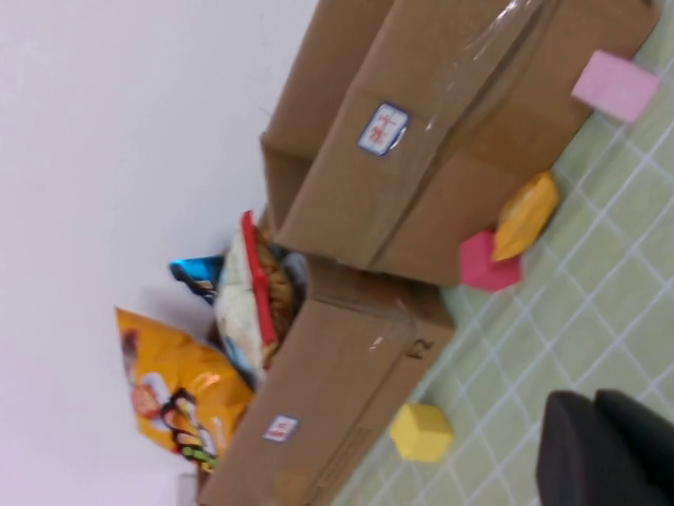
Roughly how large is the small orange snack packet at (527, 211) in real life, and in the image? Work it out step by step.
True span ≈ 7.6 cm
Endpoints: (496, 261), (550, 175)
Span in pixels = √((550 − 496)² + (261 − 175)²) = 102 px
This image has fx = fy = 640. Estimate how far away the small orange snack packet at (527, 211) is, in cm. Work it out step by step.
Depth = focal length × true span ÷ span in pixels = 640 × 7.6 ÷ 102 = 47.7 cm
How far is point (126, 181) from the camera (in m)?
0.68
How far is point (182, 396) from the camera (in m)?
0.68
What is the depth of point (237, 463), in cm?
65.5
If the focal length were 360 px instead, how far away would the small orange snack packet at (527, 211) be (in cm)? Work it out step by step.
Depth = focal length × true span ÷ span in pixels = 360 × 7.6 ÷ 102 = 26.8 cm
